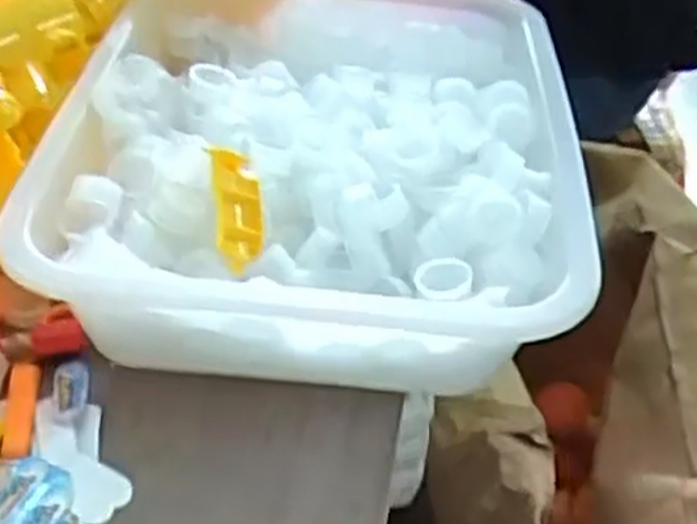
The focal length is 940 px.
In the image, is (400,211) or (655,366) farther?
(655,366)

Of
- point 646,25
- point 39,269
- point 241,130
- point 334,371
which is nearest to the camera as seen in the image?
point 39,269

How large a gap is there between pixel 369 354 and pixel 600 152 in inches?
17.98

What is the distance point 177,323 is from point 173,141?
0.13m

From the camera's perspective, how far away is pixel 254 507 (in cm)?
46.3

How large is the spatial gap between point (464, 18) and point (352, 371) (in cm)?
31.6

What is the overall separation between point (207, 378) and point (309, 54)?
265mm

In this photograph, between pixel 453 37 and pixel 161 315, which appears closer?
pixel 161 315

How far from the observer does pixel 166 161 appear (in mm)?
529

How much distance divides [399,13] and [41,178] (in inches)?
12.26

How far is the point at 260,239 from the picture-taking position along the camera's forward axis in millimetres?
516

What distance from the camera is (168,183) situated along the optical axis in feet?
1.71

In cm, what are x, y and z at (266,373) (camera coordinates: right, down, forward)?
(-4.3, 5.8, 49.3)

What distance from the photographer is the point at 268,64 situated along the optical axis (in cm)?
63.9

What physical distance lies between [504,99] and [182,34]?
23.4 cm

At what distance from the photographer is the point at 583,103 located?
1183mm

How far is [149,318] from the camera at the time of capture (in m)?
0.46

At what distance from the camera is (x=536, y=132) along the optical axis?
22.94 inches

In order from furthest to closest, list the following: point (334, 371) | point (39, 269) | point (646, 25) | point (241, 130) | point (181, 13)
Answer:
1. point (646, 25)
2. point (181, 13)
3. point (241, 130)
4. point (334, 371)
5. point (39, 269)

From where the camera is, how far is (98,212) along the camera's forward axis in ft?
1.67

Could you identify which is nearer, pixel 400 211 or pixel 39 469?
pixel 39 469

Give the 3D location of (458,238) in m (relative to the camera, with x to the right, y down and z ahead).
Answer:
(0.059, -0.013, 0.511)

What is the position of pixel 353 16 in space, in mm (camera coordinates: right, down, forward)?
(4, -179, 680)
